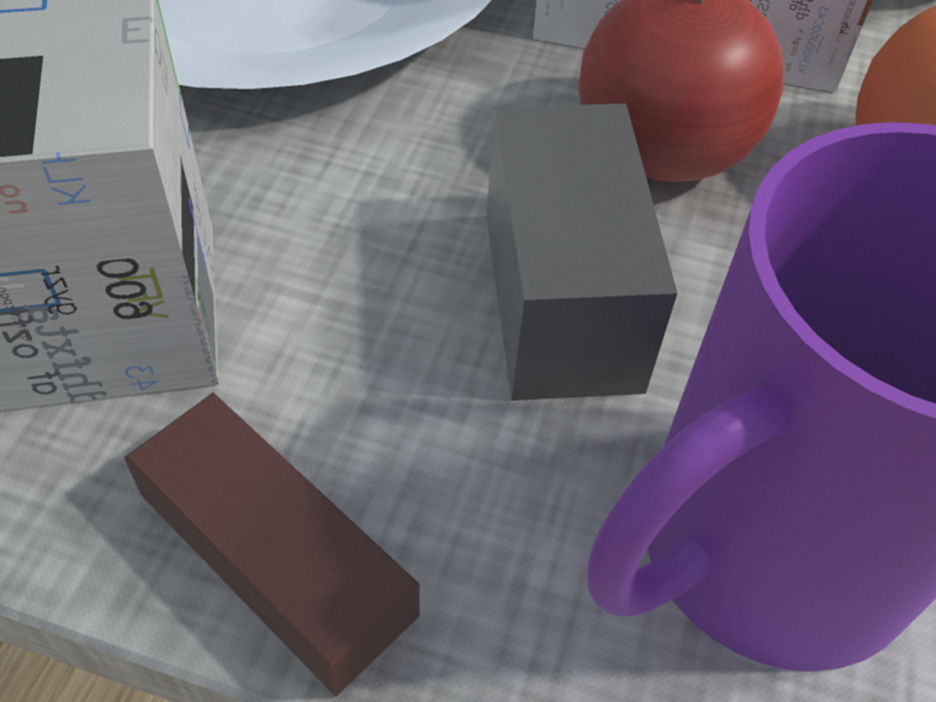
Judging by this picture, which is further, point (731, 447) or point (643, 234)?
point (643, 234)

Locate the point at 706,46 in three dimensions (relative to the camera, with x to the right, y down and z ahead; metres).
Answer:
(0.074, -0.095, 0.315)

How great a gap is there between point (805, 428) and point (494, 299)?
153 mm

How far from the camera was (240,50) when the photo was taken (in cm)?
39.3

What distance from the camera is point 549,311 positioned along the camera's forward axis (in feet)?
0.891

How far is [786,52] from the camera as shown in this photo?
388 mm

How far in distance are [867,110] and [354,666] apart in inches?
9.54

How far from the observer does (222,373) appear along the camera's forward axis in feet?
1.006

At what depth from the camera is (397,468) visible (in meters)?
0.289

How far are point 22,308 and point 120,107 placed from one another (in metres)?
0.063

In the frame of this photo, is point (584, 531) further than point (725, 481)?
Yes

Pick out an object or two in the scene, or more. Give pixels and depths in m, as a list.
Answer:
- mug [842, 440]: 0.183 m

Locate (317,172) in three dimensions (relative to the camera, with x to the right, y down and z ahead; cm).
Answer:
(-5.3, -6.3, 36.0)

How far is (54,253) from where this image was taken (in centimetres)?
24.9

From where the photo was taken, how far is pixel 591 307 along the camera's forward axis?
0.892 feet

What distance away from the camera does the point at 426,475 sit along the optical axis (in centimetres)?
28.8

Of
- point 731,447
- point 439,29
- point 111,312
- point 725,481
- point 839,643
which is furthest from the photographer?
point 439,29

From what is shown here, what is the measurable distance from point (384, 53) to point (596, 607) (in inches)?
8.44
